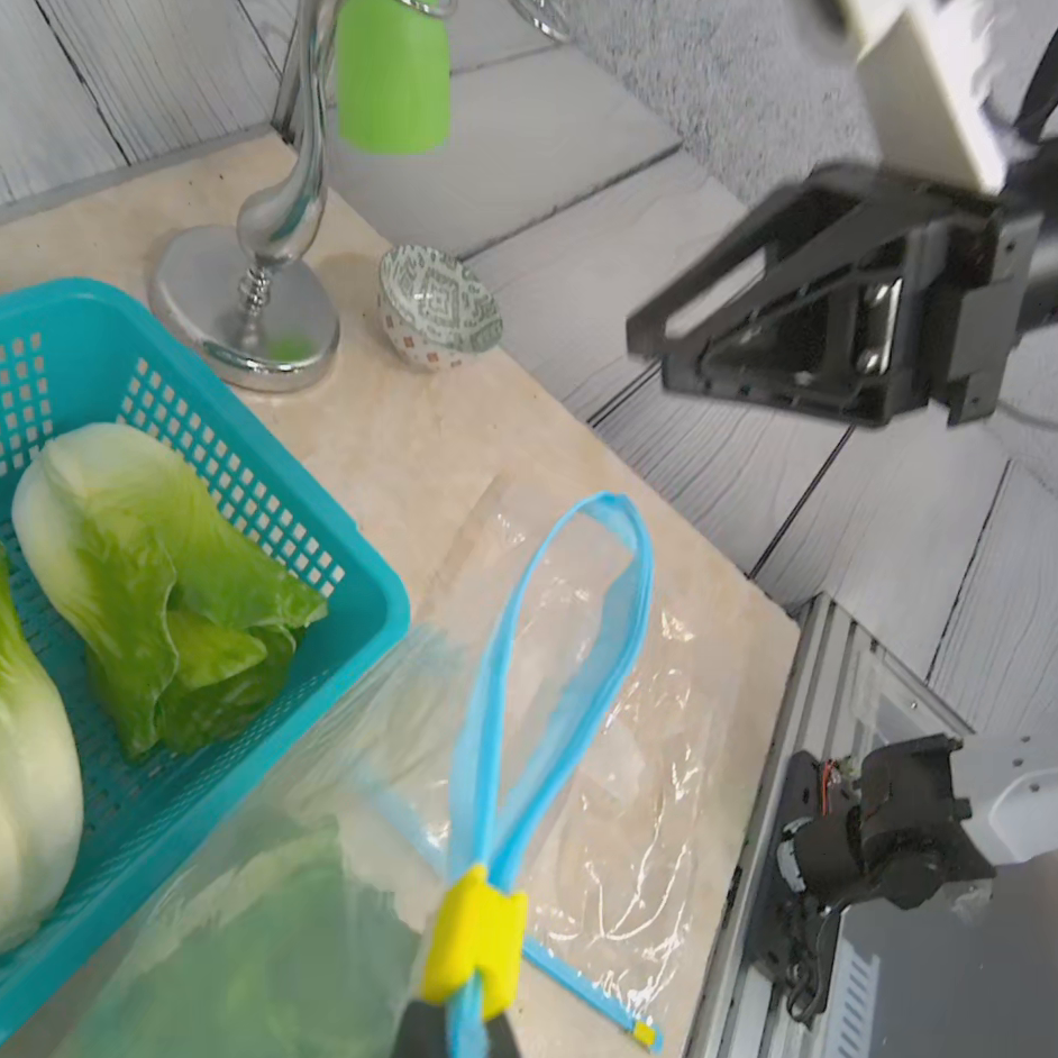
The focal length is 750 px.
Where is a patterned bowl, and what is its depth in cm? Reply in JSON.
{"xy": [441, 322], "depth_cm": 63.3}
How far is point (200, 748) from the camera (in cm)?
40.4
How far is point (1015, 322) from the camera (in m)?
0.223
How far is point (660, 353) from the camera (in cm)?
24.8
